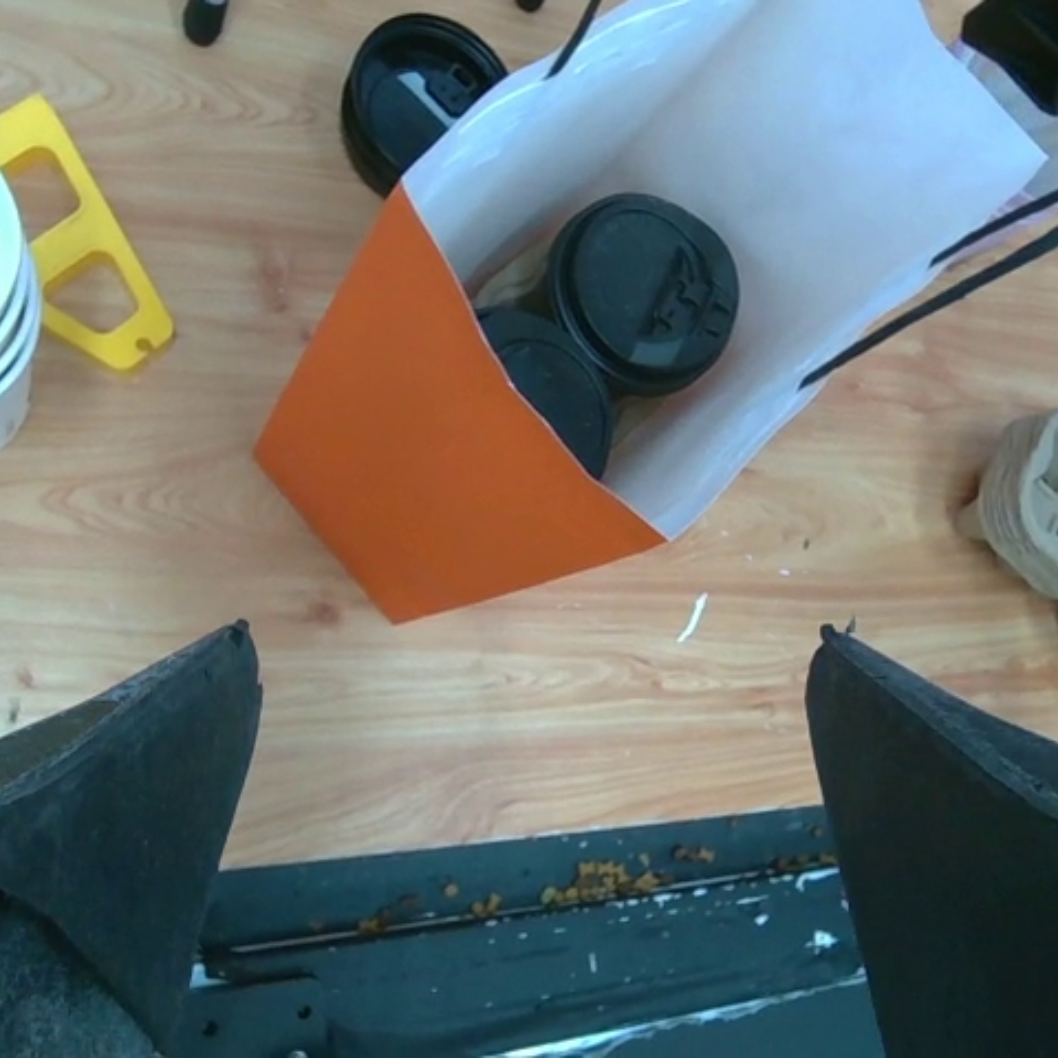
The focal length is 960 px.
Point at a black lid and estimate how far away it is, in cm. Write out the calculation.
Position in the image: (554, 375)
Edges: (496, 309), (612, 442)
Apparent size = sqrt((612 - 496)^2 + (442 - 309)^2) = 176 px
True size ≈ 7.0 cm
Depth = focal length * true size / apparent size = 960 * 7.0 / 176 = 38.2 cm
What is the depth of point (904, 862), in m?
0.11
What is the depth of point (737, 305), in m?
0.42
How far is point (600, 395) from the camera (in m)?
0.39
